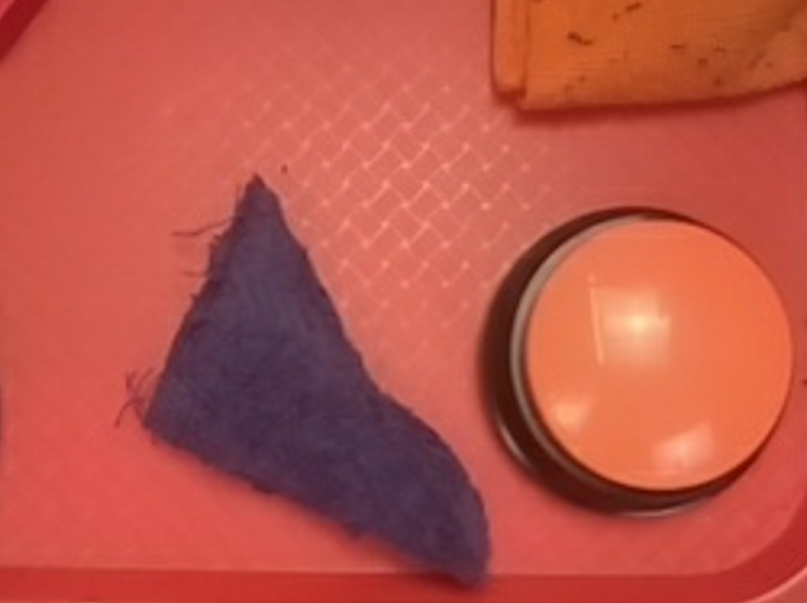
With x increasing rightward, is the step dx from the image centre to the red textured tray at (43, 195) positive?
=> no
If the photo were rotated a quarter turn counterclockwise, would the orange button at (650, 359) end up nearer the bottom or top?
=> top
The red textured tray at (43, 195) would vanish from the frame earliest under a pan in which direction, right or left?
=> right
